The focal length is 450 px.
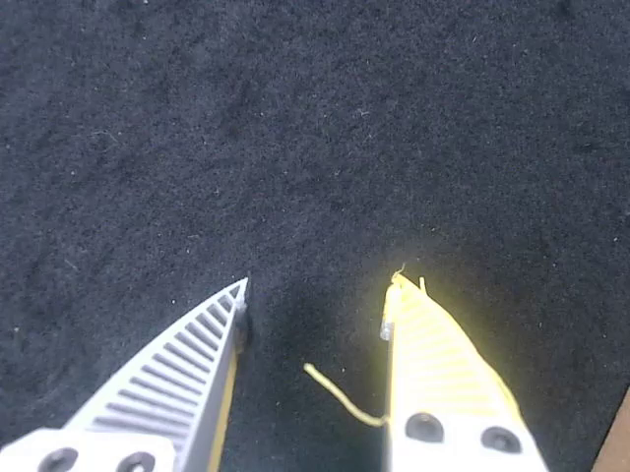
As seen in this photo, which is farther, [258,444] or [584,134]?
[584,134]

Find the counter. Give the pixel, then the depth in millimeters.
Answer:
(296,118), 166 millimeters

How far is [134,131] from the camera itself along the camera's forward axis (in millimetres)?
159

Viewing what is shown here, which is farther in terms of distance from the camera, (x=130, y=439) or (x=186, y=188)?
(x=186, y=188)

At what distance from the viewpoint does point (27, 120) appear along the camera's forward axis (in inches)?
6.13

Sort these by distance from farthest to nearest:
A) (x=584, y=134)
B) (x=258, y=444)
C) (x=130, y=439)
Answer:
(x=584, y=134), (x=258, y=444), (x=130, y=439)

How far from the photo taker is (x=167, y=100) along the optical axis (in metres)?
0.162

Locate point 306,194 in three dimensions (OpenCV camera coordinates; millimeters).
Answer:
(1, -13, 161)

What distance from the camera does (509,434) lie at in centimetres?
7.5

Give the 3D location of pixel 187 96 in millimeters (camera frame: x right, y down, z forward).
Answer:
(-42, -49, 163)

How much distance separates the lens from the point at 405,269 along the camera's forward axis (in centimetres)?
15.9

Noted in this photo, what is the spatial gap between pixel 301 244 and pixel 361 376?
4.9cm

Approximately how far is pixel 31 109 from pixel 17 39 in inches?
1.12

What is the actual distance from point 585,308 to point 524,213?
0.133ft

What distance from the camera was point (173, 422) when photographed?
0.249ft

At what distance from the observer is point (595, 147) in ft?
0.583

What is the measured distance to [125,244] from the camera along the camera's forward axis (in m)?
0.150
